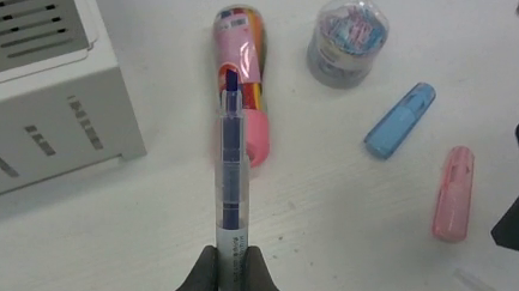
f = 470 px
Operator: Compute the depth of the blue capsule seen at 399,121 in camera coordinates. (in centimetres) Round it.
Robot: 40 cm
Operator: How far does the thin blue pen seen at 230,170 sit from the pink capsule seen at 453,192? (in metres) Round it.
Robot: 0.31 m
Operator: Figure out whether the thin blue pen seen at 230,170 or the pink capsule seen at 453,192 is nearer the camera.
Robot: the thin blue pen
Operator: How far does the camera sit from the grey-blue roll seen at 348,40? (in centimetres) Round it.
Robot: 38 cm
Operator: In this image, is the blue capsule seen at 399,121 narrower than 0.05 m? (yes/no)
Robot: yes
